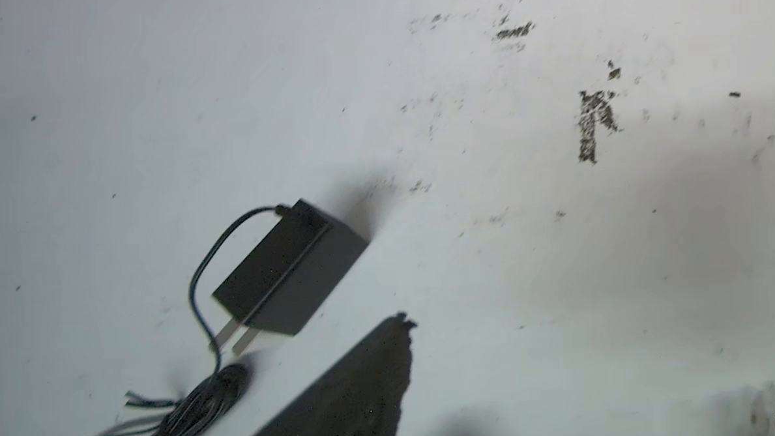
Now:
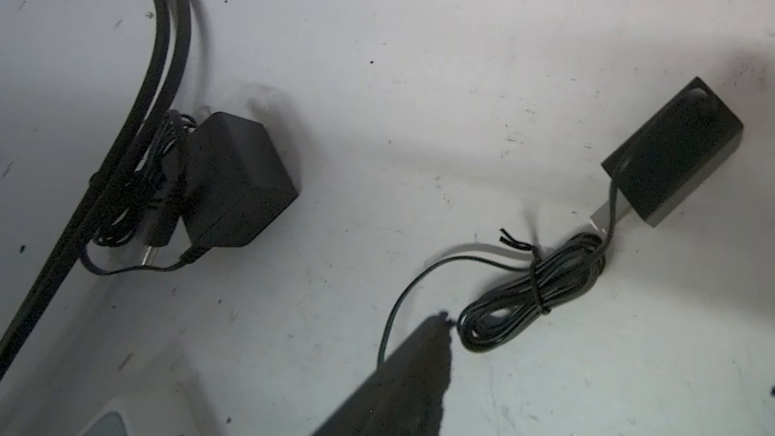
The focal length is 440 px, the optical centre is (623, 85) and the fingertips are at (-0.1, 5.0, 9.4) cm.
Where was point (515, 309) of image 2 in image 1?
out of view
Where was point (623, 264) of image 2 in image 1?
[265, 380]
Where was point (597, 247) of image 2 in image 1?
[238, 375]
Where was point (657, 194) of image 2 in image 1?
[255, 299]
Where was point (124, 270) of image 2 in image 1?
out of view
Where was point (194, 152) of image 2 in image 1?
out of view
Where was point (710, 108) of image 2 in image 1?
[303, 216]
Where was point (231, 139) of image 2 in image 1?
out of view
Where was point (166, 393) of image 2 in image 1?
out of view
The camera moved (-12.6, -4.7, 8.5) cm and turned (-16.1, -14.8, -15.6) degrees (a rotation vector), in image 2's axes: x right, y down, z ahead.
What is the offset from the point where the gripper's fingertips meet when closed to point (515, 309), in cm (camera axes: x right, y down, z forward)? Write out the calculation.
Match in image 1: out of view, so can't triangulate
Depth by eye: about 17.5 cm
Right of the camera: about -4.3 cm
Down from the camera: about 8.3 cm
From the fingertips = (right, down, depth) - fingertips = (-4.3, 8.3, 17.5) - (-0.1, 5.0, 9.4) = (-4.2, 3.3, 8.1) cm
If I closed now, would that point be between the fingertips? no
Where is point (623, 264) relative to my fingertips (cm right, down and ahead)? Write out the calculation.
Match in image 1: (265, 380)
Lens distortion: small
With the camera's turn undone = (265, 380) rotated by (16.1, 14.8, 15.6) degrees = (413, 133)
Shift in x = 413 - 623 = -210 px
Pixels from centre = 413 - 623 = -210 px
Depth = (focal length * move right - pixels from centre * move ahead) / shift = (440 * (-12.6) - (-210) * 8.5) / (-210) = (-5544 - (-1785)) / (-210) = -3759 / (-210) = 17.9 cm
Right of the camera: about 0.0 cm
Down from the camera: about 6.8 cm
From the fingertips = (right, down, depth) - fingertips = (0.0, 6.8, 17.9) - (-0.1, 5.0, 9.4) = (0.1, 1.8, 8.5) cm
If I closed now, would that point be between the fingertips? no
